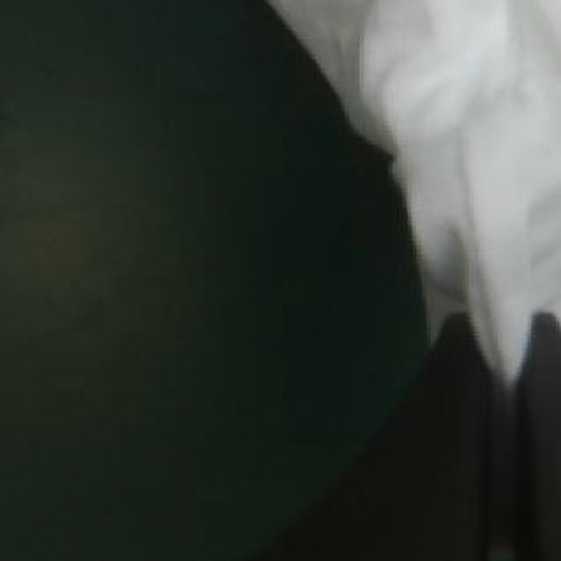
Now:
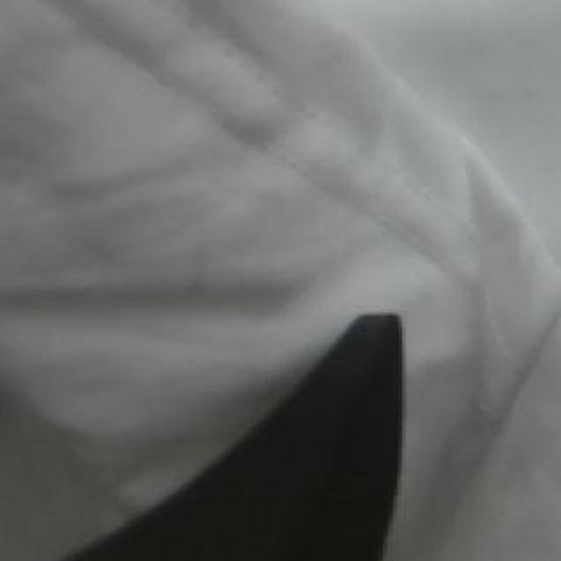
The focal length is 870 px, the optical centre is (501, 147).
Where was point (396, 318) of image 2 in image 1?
on the gripper
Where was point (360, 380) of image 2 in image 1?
on the gripper
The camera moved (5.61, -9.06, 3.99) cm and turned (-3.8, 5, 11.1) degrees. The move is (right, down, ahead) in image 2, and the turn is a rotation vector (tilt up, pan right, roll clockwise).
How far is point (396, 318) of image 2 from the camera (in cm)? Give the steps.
Match in image 1: it moves with the camera, so can't triangulate
Depth by eye ≈ 11.2 cm
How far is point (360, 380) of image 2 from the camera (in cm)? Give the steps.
Match in image 1: it moves with the camera, so can't triangulate
Depth by eye ≈ 9.6 cm
